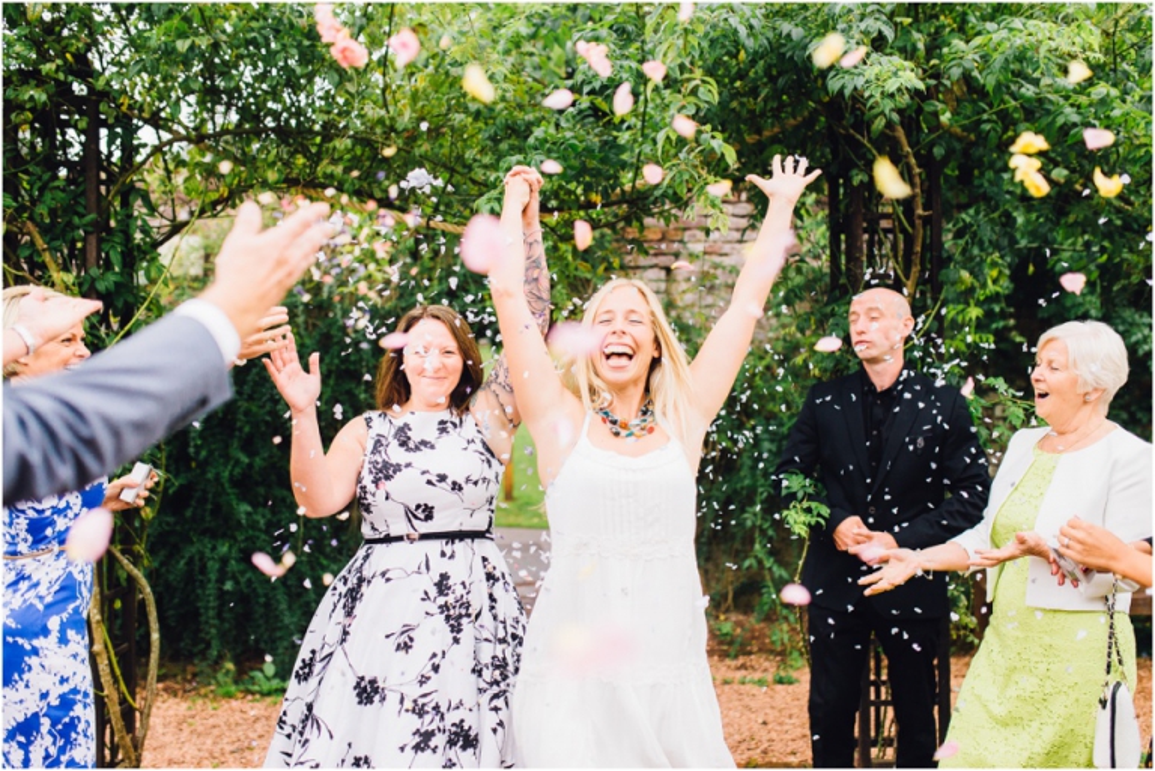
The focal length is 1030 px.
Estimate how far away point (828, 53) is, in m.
3.252
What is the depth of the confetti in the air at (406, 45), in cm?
366.2
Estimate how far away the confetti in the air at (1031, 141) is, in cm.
352.5
